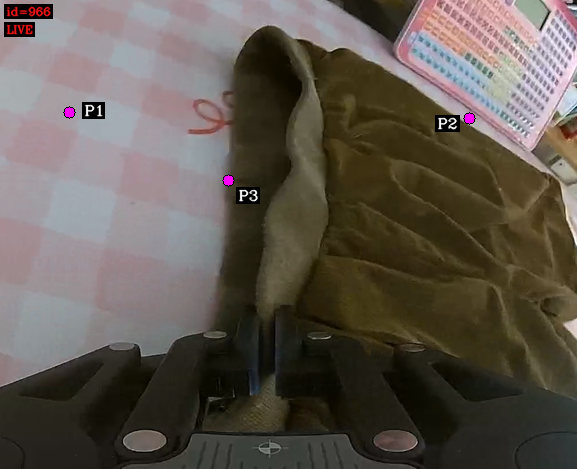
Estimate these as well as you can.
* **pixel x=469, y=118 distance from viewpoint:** 19 inches
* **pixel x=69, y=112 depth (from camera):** 7 inches
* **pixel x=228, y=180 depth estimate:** 8 inches
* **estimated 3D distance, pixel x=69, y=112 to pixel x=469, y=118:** 18 inches
